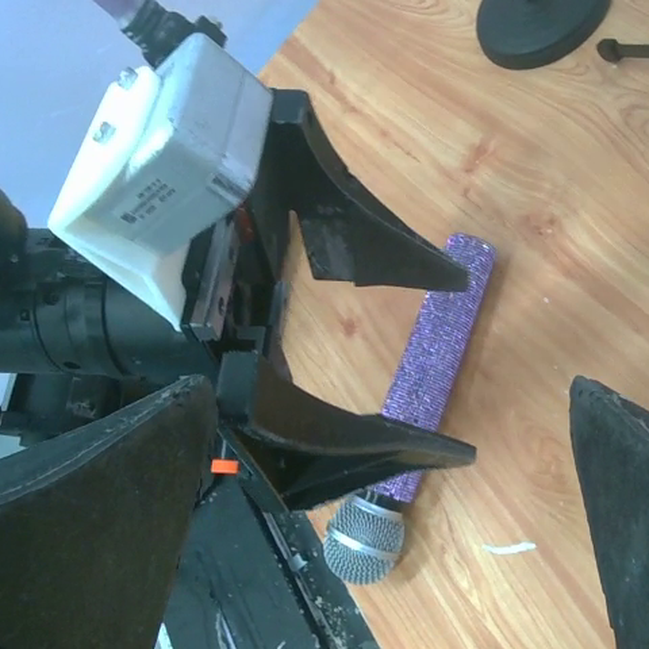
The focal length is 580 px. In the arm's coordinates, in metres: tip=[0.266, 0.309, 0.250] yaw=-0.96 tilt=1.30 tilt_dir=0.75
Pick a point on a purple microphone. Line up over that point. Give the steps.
Purple microphone: at (438, 352)
Spot straight below the gripper: (594, 486)
Offset right in the picture ~ -0.084 m
Offset up in the picture ~ 0.088 m
Picture right, in the arm's axes = (cos(yaw), sin(yaw)) = (cos(-0.96), sin(-0.96)) = (0.574, -0.819)
Picture up, in the arm's axes = (-sin(yaw), cos(yaw)) = (0.819, 0.574)
Move = offset right * picture right + offset up * picture up = -0.084 * (0.574, -0.819) + 0.088 * (0.819, 0.574) = (0.024, 0.119) m
Target = tip + move = (0.266, 0.309) + (0.024, 0.119) = (0.290, 0.428) m
Length of the move = sqrt(0.024**2 + 0.119**2) = 0.121 m
Lined up already (within 0.02 m)? 0.121 >= 0.02, so no
